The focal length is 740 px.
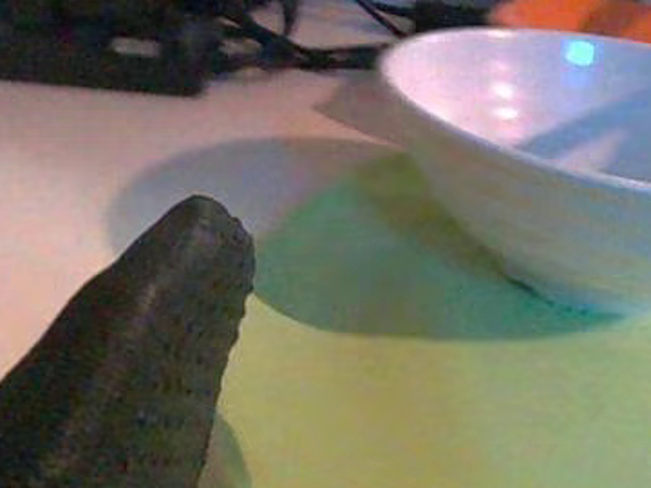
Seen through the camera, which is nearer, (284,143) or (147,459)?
(147,459)

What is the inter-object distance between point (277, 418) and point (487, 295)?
8.8 cm

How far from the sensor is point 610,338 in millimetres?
218

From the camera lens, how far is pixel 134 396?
0.229 ft

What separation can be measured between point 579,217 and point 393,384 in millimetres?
67

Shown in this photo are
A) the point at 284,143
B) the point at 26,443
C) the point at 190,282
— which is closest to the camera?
the point at 26,443

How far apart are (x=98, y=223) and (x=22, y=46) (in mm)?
173

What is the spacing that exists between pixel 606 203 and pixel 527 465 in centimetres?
6.6

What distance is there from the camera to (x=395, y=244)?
0.250 m

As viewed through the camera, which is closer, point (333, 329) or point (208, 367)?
point (208, 367)

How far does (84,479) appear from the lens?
0.206ft

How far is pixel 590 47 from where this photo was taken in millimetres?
278

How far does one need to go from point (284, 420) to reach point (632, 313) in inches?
4.33

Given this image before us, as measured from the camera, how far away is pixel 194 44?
0.412m

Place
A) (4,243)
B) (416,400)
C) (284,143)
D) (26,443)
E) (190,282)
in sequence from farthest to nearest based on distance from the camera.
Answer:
1. (284,143)
2. (4,243)
3. (416,400)
4. (190,282)
5. (26,443)

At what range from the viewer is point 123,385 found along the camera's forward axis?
0.068m

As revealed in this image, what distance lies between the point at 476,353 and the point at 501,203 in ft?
0.173

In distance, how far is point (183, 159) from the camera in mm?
339

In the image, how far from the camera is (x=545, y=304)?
229mm

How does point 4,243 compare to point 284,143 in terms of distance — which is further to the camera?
point 284,143

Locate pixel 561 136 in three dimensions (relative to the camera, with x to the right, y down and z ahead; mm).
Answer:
(92, -41, 273)

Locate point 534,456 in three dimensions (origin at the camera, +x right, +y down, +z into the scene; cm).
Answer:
(5.1, 5.3, 17.7)

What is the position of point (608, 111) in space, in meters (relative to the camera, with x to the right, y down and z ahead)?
(0.111, -0.052, 0.273)
